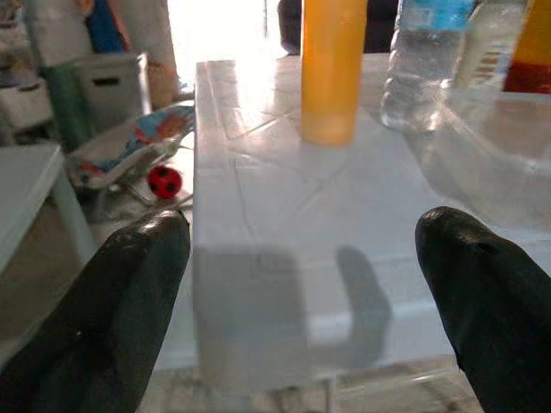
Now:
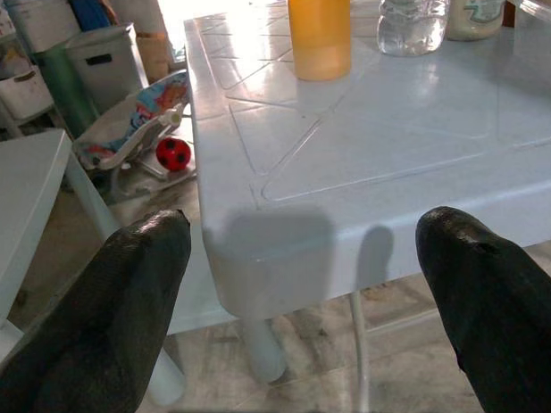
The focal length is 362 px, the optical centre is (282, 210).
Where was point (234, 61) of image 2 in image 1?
[240, 111]
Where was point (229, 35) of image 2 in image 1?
[236, 83]
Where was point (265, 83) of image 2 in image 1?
[269, 138]
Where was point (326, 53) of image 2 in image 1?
[332, 120]
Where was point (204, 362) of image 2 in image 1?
[163, 406]
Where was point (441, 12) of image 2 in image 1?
[443, 98]
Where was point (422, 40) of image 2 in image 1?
[423, 120]
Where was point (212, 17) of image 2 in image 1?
[224, 63]
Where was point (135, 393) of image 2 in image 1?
on the gripper
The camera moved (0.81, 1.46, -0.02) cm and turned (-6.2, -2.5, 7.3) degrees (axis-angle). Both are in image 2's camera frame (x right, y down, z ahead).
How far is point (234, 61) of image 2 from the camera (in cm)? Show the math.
Same point in image 1: (240, 111)
Lens distortion: small
Without the rotation = (240, 111) rotated by (6.2, 2.5, -7.3) degrees = (240, 74)
Parallax in y = 74 - 61 = 13 px
Pixels from centre = 74 - 210 = -136 px
Depth = (focal length * move down - pixels from centre * move ahead) / parallax = (362 * 1.46 - (-136) * (-0.02)) / 13 = (528.52 - 2.72) / 13 = 525.8 / 13 = 40.4 cm
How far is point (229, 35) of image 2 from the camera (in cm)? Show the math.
Same point in image 1: (236, 83)
Lens distortion: small
Without the rotation = (236, 83) rotated by (6.2, 2.5, -7.3) degrees = (231, 44)
Parallax in y = 44 - 35 = 9 px, too small to triangulate
Depth by eye: about 51.5 cm
